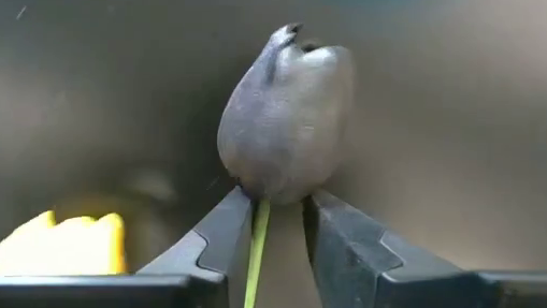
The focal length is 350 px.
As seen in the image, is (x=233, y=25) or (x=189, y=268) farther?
(x=233, y=25)

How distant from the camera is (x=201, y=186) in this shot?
0.124 meters

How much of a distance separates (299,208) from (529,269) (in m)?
0.099

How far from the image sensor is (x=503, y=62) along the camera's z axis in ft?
0.462

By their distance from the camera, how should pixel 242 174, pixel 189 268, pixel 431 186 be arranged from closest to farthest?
pixel 189 268
pixel 242 174
pixel 431 186

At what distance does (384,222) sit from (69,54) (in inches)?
5.08

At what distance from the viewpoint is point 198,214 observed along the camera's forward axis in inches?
4.91

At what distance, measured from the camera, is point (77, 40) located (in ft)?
0.374

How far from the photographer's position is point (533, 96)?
0.472 feet

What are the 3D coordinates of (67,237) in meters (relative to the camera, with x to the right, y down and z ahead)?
(-0.060, 0.024, 0.098)

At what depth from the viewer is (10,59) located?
111 mm

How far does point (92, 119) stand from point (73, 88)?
1.2cm

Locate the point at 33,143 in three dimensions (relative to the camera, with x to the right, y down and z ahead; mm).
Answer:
(-82, -4, 114)

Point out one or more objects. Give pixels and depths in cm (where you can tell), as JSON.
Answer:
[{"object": "thin light-green stem", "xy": [254, 266]}, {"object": "bright yellow tulip", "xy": [61, 246], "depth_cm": 9.6}]

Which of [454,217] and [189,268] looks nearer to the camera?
[189,268]

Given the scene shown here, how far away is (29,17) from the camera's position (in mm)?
111

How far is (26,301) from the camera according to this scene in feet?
0.108

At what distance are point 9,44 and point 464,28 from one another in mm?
165
